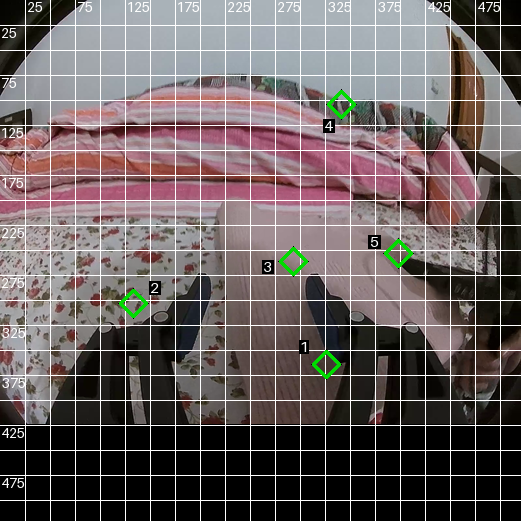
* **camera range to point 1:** 9 centimetres
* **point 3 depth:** 17 centimetres
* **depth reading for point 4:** 50 centimetres
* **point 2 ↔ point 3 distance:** 15 centimetres
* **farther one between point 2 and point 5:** Point 5
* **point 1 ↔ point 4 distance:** 66 centimetres
